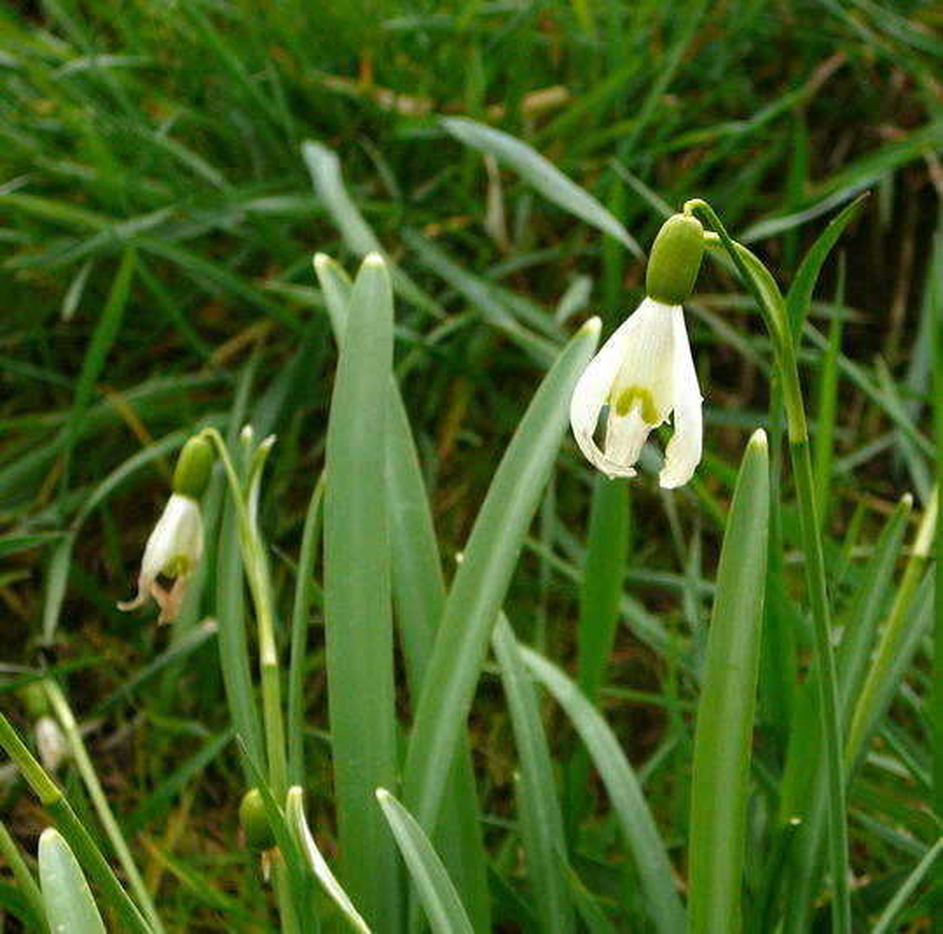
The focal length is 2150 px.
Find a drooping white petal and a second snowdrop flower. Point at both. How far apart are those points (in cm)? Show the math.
Drooping white petal: at (683, 412), depth: about 26.3 cm
Second snowdrop flower: at (647, 369), depth: about 26.4 cm
Difference across the image: about 0.7 cm
Depth difference = 26.4 - 26.3 = 0.1 cm
Total distance = sqrt(difference across the image^2 + depth difference^2) = sqrt(0.7^2 + 0.1^2) = 0.7 cm
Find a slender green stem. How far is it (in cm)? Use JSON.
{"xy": [262, 610], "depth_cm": 32.0}
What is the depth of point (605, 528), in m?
0.347
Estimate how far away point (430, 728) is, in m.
0.312
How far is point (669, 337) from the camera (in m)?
0.263
